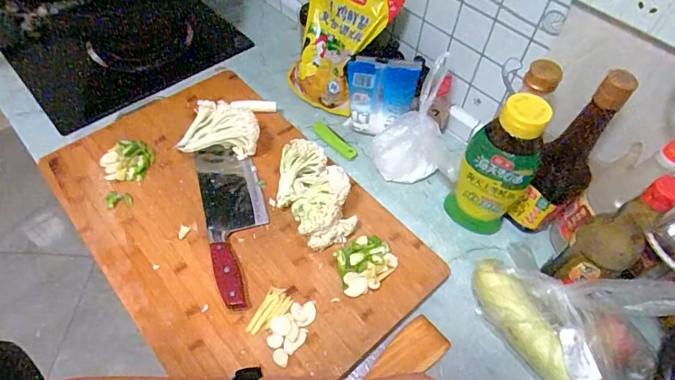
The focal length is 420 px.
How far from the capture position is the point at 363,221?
631 mm

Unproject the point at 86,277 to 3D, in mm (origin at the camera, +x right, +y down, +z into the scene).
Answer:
(-832, 291, 1406)

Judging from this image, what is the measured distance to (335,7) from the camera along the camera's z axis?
75.3 centimetres

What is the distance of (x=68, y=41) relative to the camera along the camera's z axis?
0.930 metres

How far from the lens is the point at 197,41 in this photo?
939 millimetres

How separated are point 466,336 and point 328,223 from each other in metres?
0.240

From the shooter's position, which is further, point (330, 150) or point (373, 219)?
point (330, 150)

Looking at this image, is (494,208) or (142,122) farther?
(142,122)

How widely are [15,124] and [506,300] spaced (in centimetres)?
86.1

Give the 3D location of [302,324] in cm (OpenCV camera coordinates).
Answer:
(-4.4, 16.9, 53.7)

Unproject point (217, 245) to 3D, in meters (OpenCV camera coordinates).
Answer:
(-0.167, 0.078, 0.589)

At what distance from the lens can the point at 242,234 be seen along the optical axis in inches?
24.03

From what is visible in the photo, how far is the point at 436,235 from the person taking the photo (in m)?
0.654

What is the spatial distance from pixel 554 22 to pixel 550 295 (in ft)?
1.149

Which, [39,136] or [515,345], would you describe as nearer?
[515,345]

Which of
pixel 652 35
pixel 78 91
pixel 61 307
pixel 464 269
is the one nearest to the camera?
pixel 652 35

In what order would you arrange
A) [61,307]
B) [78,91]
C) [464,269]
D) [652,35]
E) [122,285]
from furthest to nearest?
[61,307], [78,91], [464,269], [122,285], [652,35]

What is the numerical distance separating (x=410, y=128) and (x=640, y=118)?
0.957 feet

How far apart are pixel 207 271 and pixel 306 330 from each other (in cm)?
15.7

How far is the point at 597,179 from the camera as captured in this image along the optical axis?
552 millimetres

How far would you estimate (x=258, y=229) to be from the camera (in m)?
0.617

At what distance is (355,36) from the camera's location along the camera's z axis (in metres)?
0.717

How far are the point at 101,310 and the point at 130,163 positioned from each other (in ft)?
3.060
